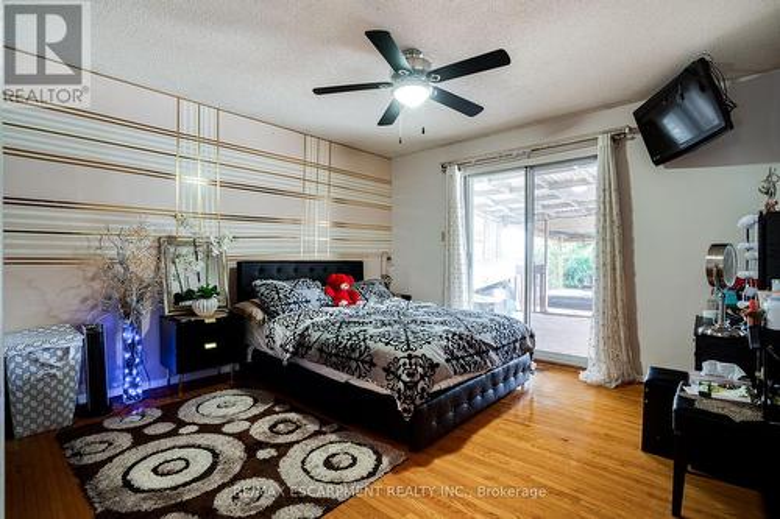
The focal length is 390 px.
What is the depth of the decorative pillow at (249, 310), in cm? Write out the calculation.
Edges: (235, 303), (263, 323)
True span ~ 32.2 cm
Span in pixels = sqrt((263 - 235)**2 + (323 - 303)**2) = 34 px
Depth = focal length * true span / span in pixels = 390 * 32.2 / 34 = 369.4 cm
